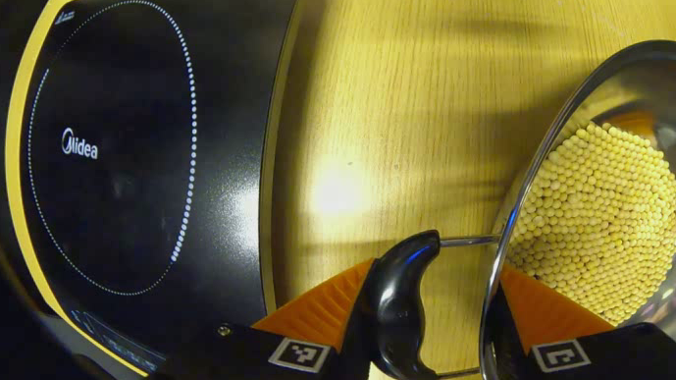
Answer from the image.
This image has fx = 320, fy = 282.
Q: In this picture, how far from the camera is the wooden table at <434, 23>? [centimeters]
A: Approx. 16.2 cm
Q: Compute the depth of the point at <170, 180> in camera coordinates. [centimeters]
A: Approx. 14.5 cm
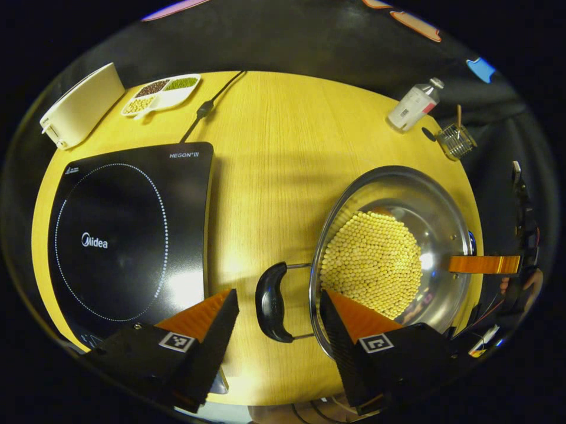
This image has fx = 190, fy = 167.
Q: In this picture, how far from the camera is the point at <168, 210>? [centimeters]
A: Approx. 15.6 cm
Q: Compute the depth of the point at <225, 214> in camera coordinates. [centimeters]
A: Approx. 21.3 cm
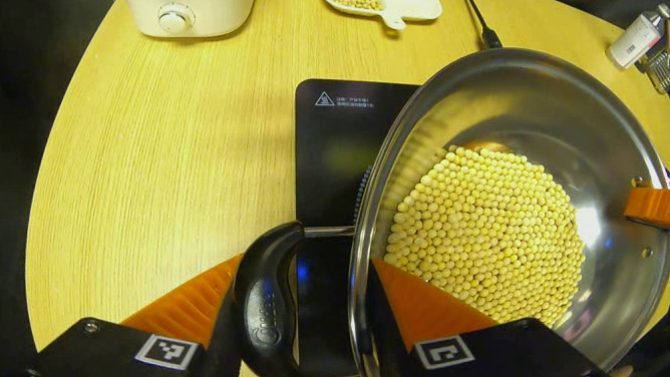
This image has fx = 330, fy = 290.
Q: In this picture, how far from the camera is the black induction cooktop at <336, 151>? [centimeters]
A: Approx. 20.1 cm
Q: Compute the depth of the wooden table at <168, 142> in camera coordinates. [centimeters]
A: Approx. 22.2 cm
